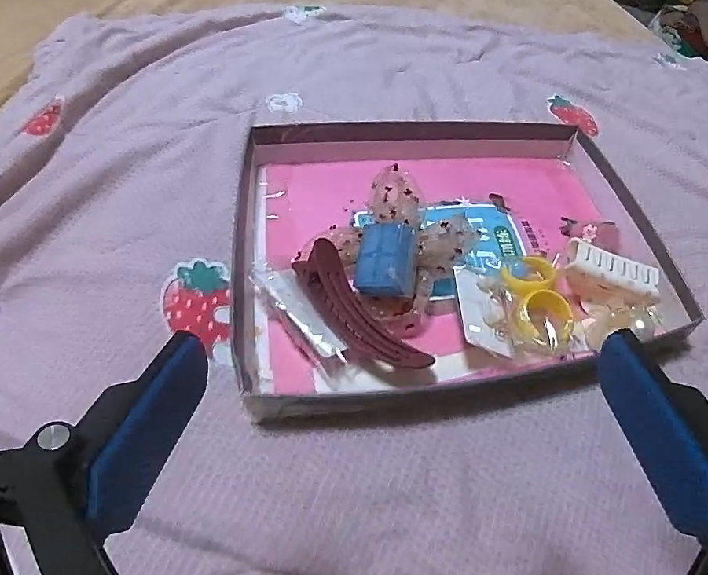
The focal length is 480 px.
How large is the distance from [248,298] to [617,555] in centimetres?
27.2

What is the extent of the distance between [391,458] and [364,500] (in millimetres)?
29

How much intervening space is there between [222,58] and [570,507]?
1.705 ft

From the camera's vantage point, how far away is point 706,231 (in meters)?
0.369

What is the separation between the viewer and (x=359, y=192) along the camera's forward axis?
378 mm

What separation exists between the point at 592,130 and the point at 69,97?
548 millimetres

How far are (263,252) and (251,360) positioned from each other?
0.285 feet

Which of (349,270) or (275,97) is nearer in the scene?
(349,270)

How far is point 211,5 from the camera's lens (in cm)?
60.9

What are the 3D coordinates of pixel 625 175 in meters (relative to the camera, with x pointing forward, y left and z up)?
(0.410, -0.264, 0.102)

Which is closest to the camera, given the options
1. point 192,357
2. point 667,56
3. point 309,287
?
point 192,357

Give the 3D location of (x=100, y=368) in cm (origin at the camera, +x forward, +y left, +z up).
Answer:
(27.0, 15.6, -5.6)

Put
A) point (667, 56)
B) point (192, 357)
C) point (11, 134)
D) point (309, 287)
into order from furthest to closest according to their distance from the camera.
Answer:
point (667, 56)
point (11, 134)
point (309, 287)
point (192, 357)

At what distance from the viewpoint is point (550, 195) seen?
39.1cm

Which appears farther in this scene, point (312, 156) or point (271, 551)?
point (312, 156)

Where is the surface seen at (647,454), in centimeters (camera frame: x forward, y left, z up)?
(8.3, -5.9, -3.7)

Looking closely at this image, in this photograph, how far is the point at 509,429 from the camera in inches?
10.49

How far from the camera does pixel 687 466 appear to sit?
2.61 inches

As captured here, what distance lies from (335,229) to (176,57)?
0.320 m

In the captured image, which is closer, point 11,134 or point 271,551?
point 271,551

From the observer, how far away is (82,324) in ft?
0.934

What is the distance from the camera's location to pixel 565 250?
35.0 cm

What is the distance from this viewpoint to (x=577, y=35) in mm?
630
